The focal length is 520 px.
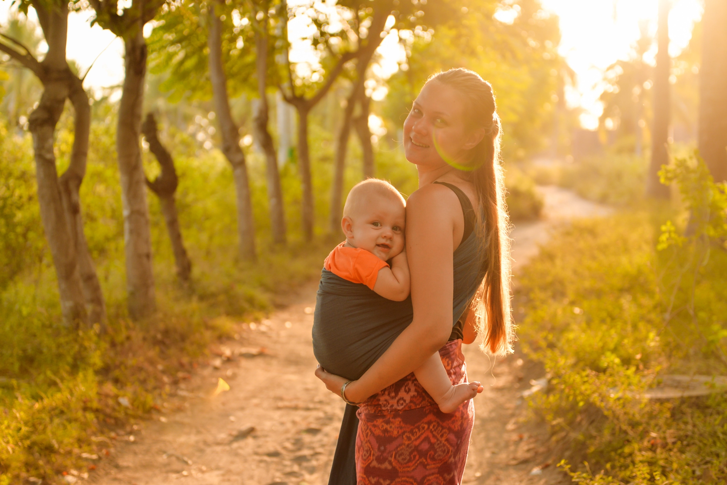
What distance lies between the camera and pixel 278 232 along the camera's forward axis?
11.5m

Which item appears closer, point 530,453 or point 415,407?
point 415,407

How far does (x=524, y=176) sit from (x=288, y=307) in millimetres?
18595

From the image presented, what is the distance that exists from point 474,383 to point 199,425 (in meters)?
3.36

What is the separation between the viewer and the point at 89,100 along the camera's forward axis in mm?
5582

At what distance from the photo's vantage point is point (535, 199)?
19.0 m

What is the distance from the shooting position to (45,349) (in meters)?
4.70

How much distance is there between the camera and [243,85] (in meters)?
12.1

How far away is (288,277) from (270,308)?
1.69 m

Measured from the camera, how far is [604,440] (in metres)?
3.43

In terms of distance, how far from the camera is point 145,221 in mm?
5965

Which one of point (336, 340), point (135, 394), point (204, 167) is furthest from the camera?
point (204, 167)

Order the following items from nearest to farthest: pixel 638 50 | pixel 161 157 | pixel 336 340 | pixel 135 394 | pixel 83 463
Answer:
pixel 336 340 → pixel 83 463 → pixel 135 394 → pixel 161 157 → pixel 638 50

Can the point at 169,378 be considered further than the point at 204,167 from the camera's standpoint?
No

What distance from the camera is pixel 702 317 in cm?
459

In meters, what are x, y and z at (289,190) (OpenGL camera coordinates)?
(-2.03, 1.42, -14.39)

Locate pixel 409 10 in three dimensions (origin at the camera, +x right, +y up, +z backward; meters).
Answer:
(0.89, 4.50, -10.17)

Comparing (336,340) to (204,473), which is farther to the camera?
(204,473)

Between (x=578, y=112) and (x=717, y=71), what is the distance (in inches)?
2845

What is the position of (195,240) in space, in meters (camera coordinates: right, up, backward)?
(-3.58, 0.05, -11.14)

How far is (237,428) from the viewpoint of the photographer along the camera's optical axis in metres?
4.46

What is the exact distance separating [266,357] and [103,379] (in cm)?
194

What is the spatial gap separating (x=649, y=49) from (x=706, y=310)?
22985mm
